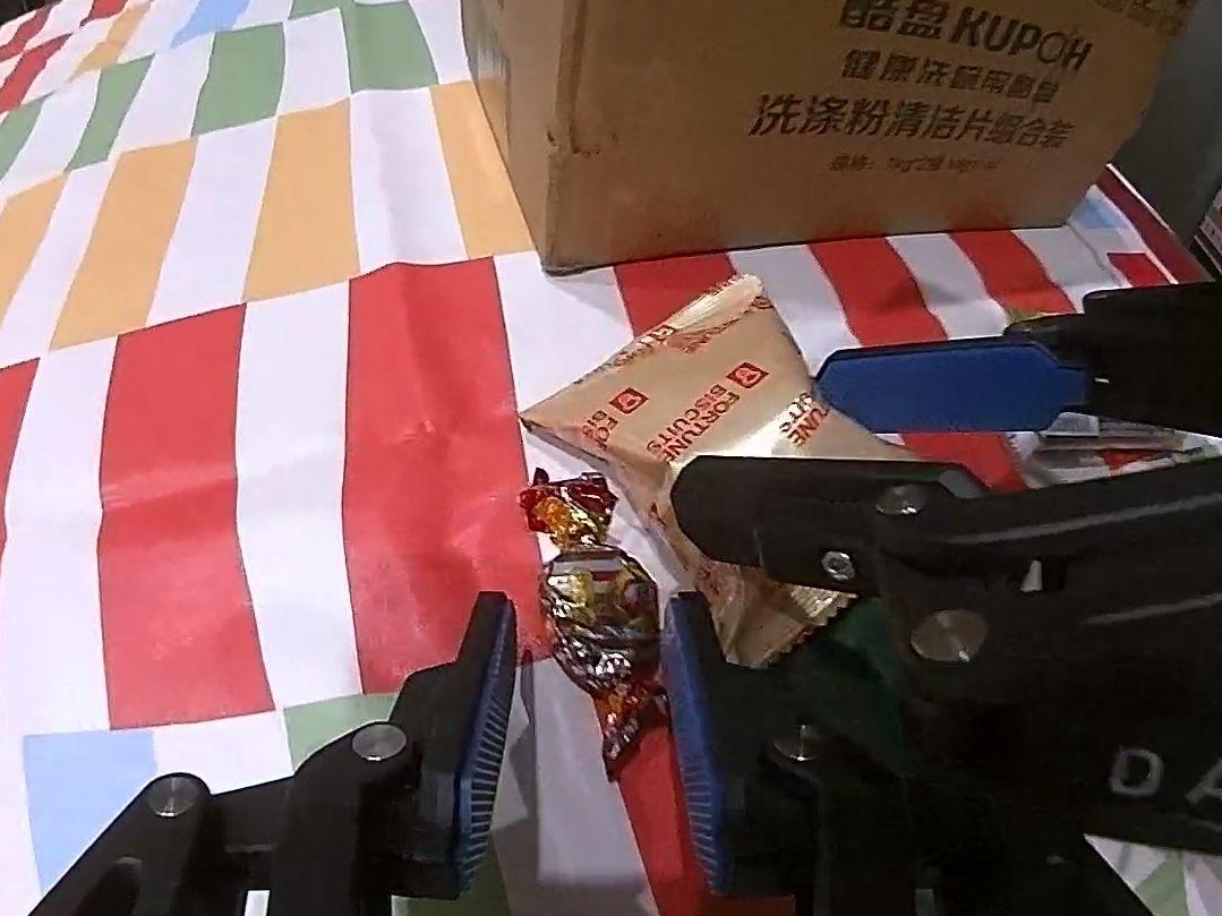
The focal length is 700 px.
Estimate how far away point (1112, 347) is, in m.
0.101
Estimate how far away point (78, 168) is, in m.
0.220
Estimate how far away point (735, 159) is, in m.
0.171
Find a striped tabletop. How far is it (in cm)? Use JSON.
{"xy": [168, 392], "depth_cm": 16.4}
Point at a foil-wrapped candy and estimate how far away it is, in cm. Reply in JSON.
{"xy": [604, 624], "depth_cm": 12.2}
